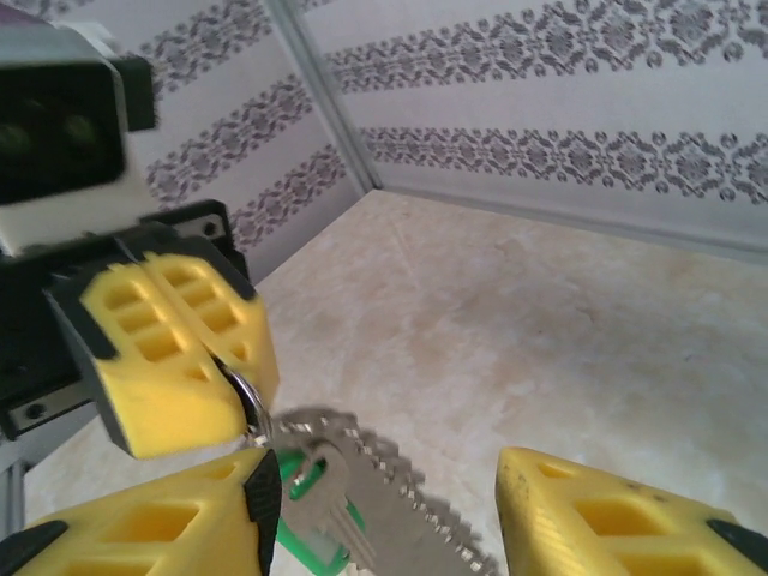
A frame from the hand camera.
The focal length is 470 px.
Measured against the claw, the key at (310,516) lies left.
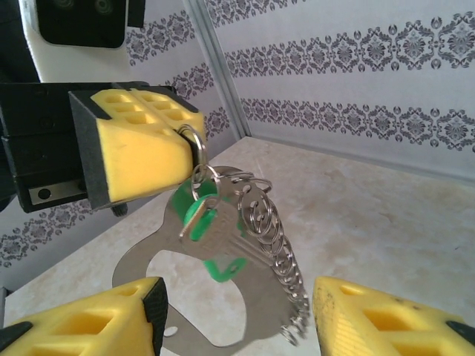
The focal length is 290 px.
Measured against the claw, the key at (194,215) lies left.
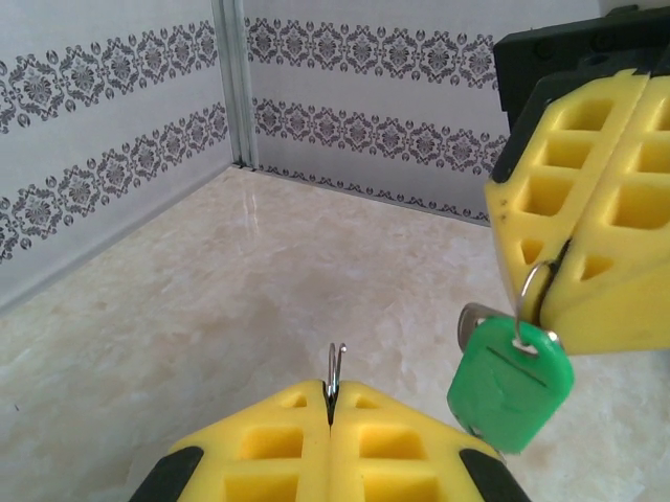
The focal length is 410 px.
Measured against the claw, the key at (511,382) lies right.
